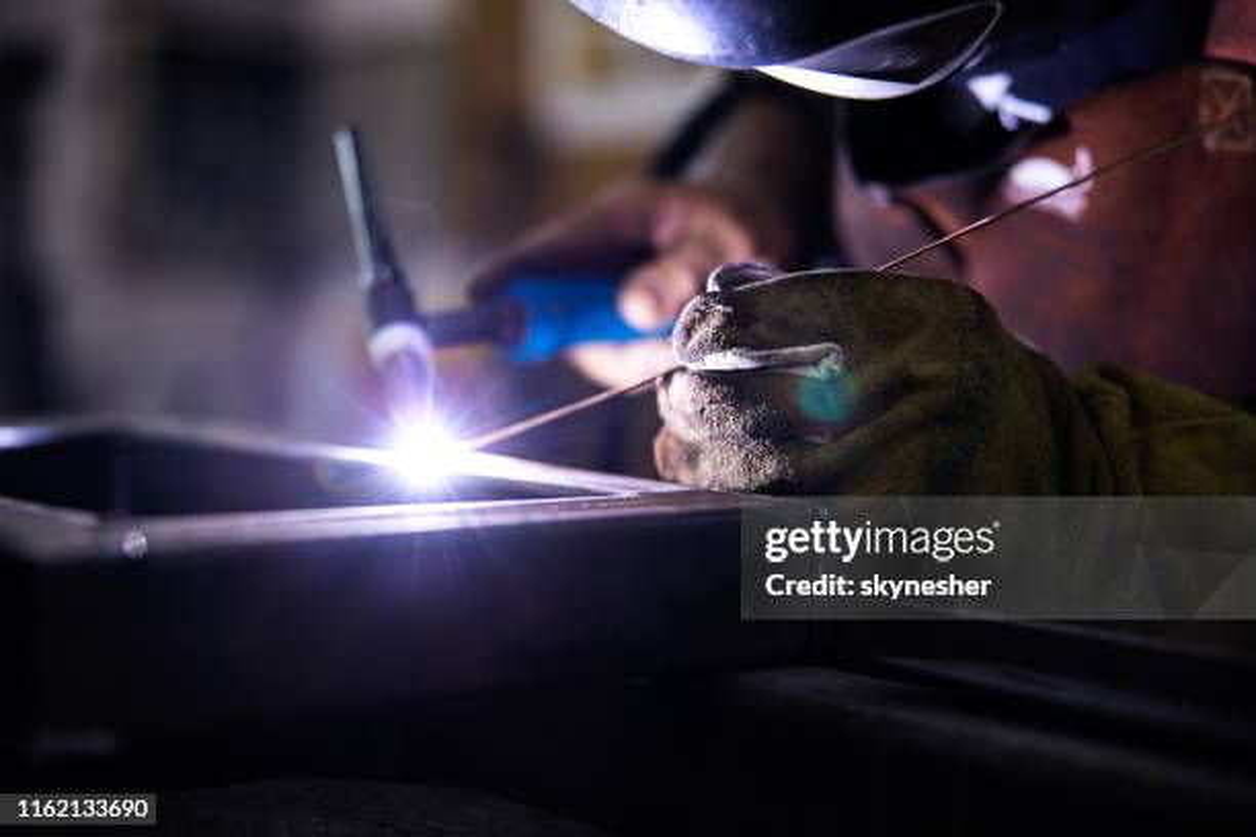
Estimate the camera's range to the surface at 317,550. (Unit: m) 0.779 m
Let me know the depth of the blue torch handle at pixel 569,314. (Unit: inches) 50.7 in
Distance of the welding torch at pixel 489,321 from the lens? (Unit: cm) 124.1 cm
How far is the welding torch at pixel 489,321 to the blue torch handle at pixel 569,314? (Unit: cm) 6.6 cm
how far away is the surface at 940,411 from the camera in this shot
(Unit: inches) 34.5 in
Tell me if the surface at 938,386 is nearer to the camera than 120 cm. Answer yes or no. Yes
